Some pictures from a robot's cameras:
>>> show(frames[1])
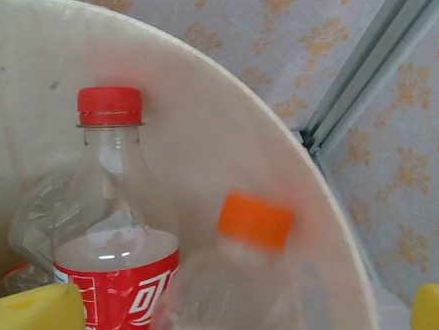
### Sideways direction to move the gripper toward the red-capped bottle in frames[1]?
left

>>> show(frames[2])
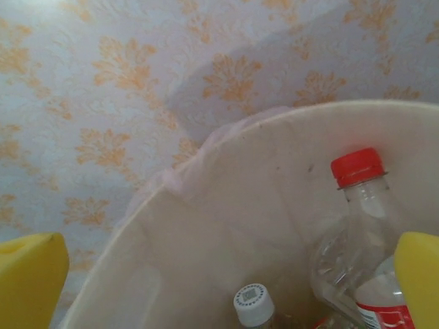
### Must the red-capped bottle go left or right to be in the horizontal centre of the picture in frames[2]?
left

